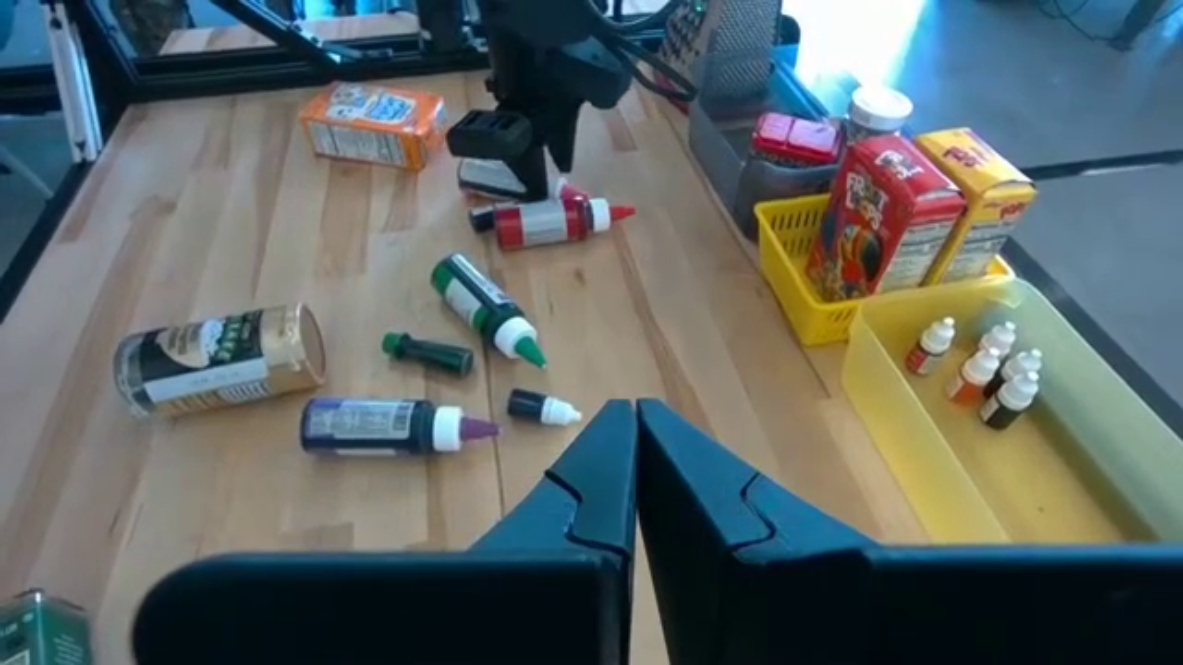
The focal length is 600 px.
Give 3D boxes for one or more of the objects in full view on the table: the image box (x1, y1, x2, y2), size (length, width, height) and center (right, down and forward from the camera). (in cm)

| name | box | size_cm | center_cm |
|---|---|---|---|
| brown cylindrical container | [115, 303, 325, 416] | [11.7, 4.4, 5.5] | [-23.6, 2.7, 39.0] |
| small green bottle | [381, 332, 473, 377] | [6.8, 1.7, 1.7] | [-11.6, 1.7, 42.5] |
| small green bottle | [431, 253, 547, 368] | [11.1, 2.9, 3.5] | [-7.6, -1.1, 43.6] |

